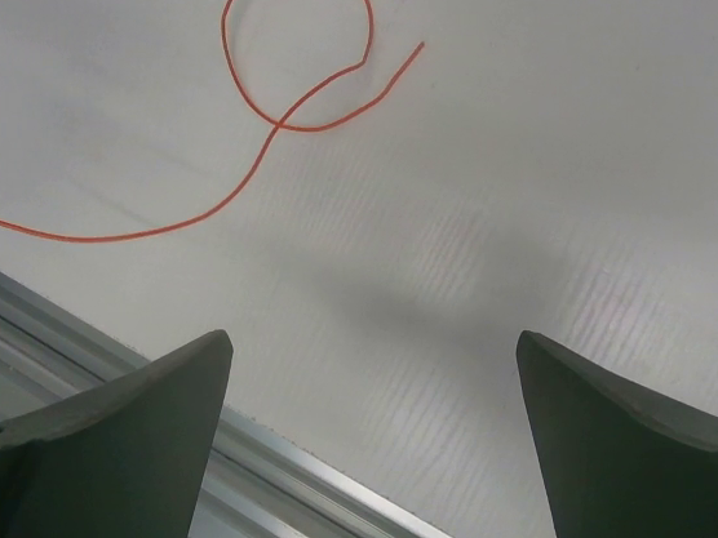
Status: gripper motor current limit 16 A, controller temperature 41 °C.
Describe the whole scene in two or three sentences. A thin orange-red cable lies in a loop on a pale, smooth surface, crossing over itself near the top left. Two dark gripper fingers reach in from the lower left and lower right corners. A ridged, silvery metal strip runs diagonally across the bottom left.
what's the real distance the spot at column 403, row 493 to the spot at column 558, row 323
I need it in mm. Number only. 112
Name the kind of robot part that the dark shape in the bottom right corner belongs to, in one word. Gripper
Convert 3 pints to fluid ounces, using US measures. Three US pints equal 48 US fluid ounces.
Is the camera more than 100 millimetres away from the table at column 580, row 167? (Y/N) Y
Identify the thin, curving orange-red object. It is a cable or cord.
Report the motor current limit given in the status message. The gripper motor current limit is 16 A.
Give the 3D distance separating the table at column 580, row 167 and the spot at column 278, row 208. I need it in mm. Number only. 146
